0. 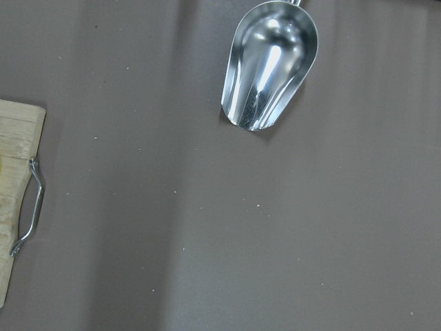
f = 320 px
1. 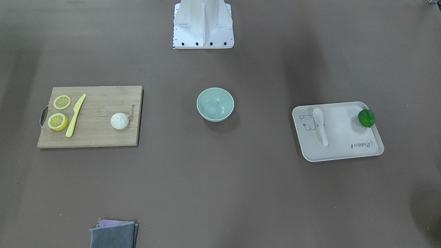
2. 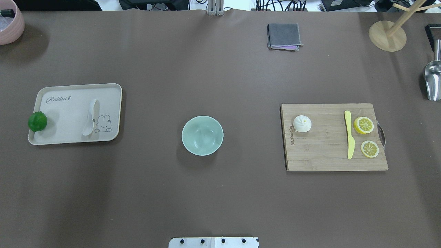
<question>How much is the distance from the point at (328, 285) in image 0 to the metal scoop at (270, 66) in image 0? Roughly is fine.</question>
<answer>Approximately 27 centimetres.</answer>
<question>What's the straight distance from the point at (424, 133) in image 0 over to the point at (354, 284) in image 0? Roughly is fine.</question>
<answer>21 centimetres</answer>
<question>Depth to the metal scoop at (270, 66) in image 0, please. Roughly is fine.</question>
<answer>38 centimetres.</answer>
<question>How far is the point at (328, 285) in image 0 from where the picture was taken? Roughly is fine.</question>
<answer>Close to 38 centimetres.</answer>
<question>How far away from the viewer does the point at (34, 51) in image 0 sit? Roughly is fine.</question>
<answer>Somewhere near 40 centimetres.</answer>
